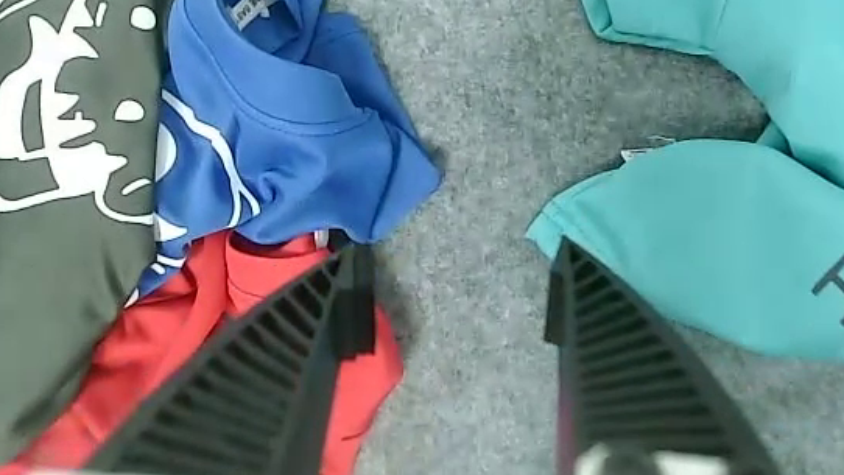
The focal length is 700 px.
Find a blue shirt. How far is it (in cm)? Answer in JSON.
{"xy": [288, 140], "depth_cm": 25.5}
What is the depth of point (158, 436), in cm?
8.4
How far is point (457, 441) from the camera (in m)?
0.289
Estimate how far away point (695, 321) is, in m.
0.265
